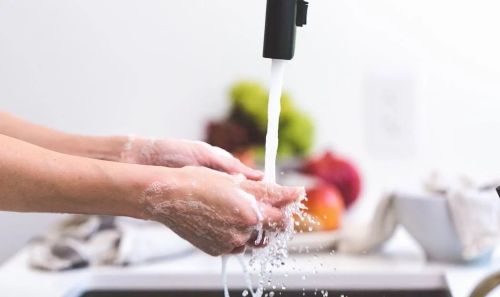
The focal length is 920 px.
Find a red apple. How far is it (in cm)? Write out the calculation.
Location: (336, 175)
Opposite edges: (313, 158), (359, 192)
Size in the image = sqrt((359 - 313)^2 + (192 - 158)^2) = 57 px
True size: about 8.3 cm
Depth = focal length * true size / size in the image = 920 * 8.3 / 57 = 134.0 cm
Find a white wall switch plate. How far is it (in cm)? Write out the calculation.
Location: (390, 114)
Opposite edges: (387, 72), (392, 156)
Size in the image = sqrt((392 - 387)^2 + (156 - 72)^2) = 84 px
True size: about 12.7 cm
Depth = focal length * true size / size in the image = 920 * 12.7 / 84 = 139.1 cm
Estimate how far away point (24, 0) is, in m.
1.394
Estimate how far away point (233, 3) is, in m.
1.392
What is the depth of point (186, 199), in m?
0.859
